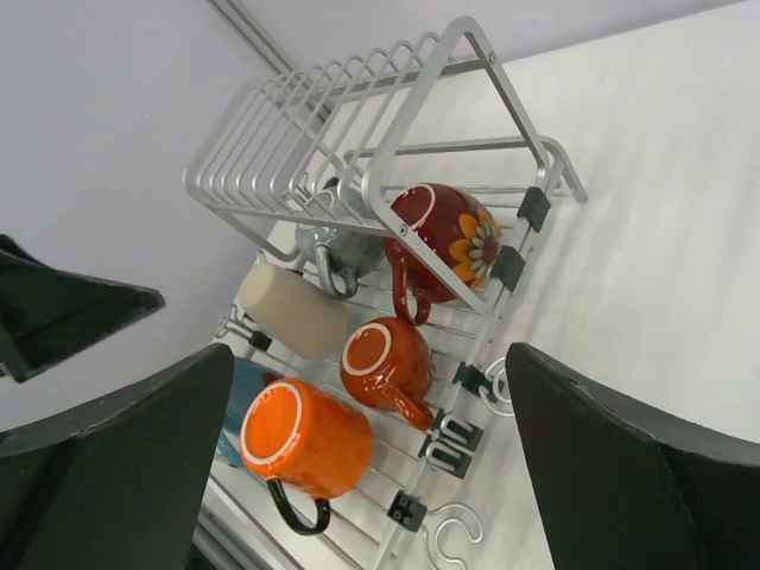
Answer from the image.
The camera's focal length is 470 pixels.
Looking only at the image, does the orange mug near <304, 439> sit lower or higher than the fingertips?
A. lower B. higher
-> A
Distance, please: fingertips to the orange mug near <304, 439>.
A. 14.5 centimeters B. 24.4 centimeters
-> B
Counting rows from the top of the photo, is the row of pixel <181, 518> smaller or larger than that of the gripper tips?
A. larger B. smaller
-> A
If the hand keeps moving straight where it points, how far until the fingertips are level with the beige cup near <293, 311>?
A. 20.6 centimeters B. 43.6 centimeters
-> A
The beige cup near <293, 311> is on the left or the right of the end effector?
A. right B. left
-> B
